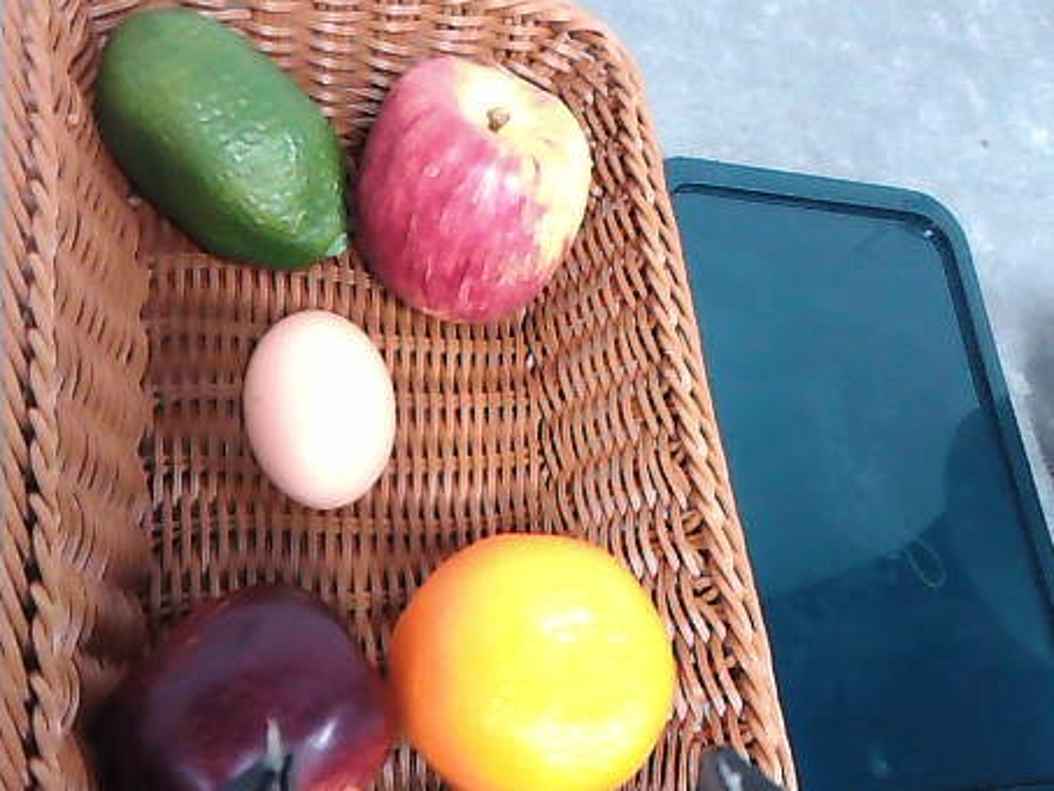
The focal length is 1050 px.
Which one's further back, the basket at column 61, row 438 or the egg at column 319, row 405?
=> egg
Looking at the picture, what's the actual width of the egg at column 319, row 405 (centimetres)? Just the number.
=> 4.3
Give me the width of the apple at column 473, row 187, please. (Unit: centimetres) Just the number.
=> 6.8
